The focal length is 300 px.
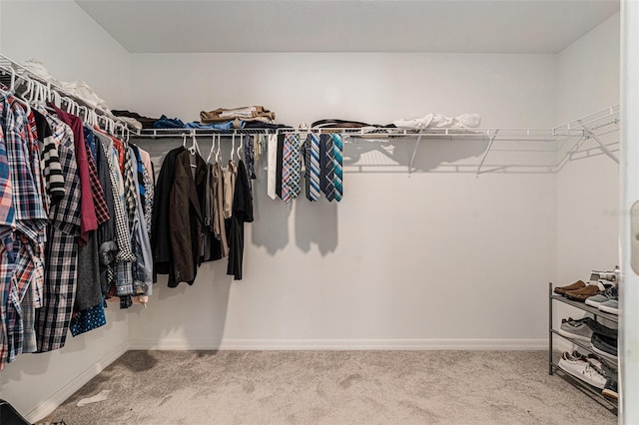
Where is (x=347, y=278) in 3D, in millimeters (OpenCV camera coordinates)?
(241, 561, 2561)

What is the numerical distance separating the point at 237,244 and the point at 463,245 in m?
1.87

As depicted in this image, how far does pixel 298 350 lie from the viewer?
249 cm

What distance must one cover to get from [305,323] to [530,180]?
2261 mm

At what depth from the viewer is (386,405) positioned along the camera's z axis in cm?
177

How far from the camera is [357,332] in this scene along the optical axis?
2537mm

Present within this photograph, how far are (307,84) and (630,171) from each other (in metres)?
2.50

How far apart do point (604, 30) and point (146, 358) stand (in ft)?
13.7

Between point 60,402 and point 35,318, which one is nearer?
point 35,318

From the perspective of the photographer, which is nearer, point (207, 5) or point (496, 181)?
point (207, 5)

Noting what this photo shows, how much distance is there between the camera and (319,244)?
2.56m

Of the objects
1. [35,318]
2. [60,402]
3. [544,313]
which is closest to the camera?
[35,318]

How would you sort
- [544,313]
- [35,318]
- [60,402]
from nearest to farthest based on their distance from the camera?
[35,318] < [60,402] < [544,313]

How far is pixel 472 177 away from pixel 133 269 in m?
2.59

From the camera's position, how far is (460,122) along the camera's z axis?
2293 millimetres

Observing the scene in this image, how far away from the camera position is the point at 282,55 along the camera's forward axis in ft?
8.50

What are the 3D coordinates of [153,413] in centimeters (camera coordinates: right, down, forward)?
(-94, 114, 172)

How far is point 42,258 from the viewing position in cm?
125

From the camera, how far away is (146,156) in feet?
6.91

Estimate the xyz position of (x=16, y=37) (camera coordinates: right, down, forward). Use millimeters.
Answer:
(-1637, -947, 1636)

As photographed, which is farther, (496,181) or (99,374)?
(496,181)

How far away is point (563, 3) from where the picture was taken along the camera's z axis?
2014mm

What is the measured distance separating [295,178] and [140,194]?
1.04 m
